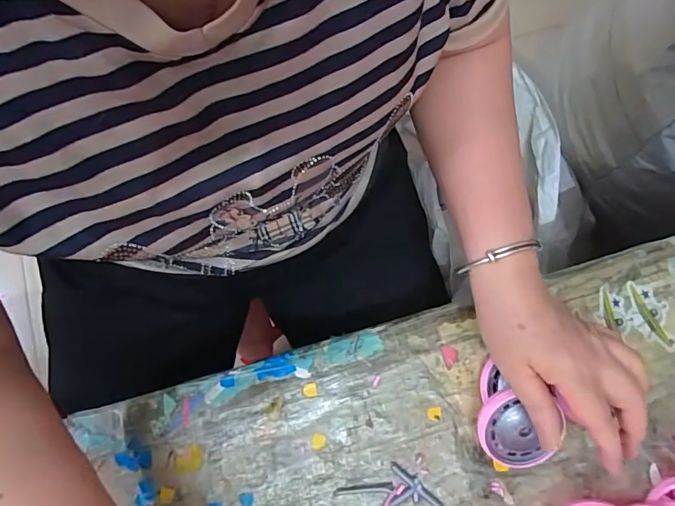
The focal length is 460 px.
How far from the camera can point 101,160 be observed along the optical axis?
23.1cm

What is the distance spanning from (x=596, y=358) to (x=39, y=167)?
0.348m

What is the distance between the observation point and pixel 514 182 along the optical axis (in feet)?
1.098

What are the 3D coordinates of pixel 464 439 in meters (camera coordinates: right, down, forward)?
(0.101, 0.148, 0.362)

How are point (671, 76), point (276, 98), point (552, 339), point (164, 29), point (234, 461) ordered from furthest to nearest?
point (671, 76)
point (234, 461)
point (552, 339)
point (276, 98)
point (164, 29)

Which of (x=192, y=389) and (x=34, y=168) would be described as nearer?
(x=34, y=168)

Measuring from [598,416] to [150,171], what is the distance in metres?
0.317

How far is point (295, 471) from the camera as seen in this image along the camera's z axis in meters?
0.353

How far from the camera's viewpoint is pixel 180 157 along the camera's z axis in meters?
0.250

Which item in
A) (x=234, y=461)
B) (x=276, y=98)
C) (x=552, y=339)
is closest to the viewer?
(x=276, y=98)

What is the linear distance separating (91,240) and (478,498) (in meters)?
0.328

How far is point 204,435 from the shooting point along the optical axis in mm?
356

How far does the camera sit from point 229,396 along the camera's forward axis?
1.194 feet

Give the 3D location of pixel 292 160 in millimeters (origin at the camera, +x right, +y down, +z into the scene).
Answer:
(-28, -56, 279)

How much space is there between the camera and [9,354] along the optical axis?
10.90 inches

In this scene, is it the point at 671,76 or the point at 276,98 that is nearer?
the point at 276,98

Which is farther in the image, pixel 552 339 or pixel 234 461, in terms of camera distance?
pixel 234 461

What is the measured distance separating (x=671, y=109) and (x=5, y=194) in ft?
2.187

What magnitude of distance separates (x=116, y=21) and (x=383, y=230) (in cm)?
29.0

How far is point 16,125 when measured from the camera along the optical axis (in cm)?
20.3

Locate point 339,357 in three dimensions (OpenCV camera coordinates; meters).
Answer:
(0.001, 0.085, 0.373)

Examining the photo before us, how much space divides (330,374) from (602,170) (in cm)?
69.8

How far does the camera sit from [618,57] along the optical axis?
2.110 feet
